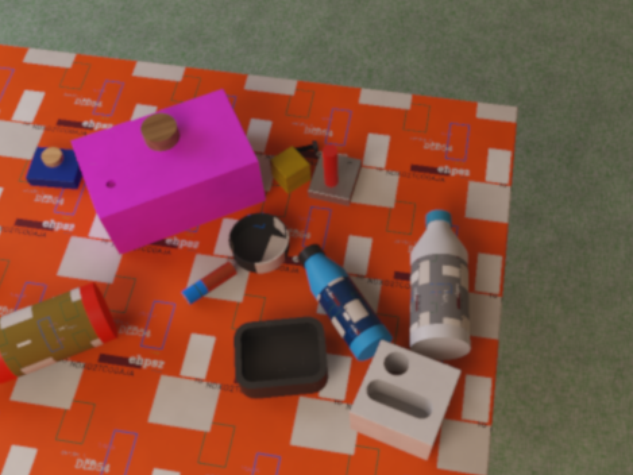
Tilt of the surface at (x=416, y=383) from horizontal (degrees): 1
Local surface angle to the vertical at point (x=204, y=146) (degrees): 90
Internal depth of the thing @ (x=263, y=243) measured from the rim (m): 0.021
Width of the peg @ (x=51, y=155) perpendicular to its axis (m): 0.024
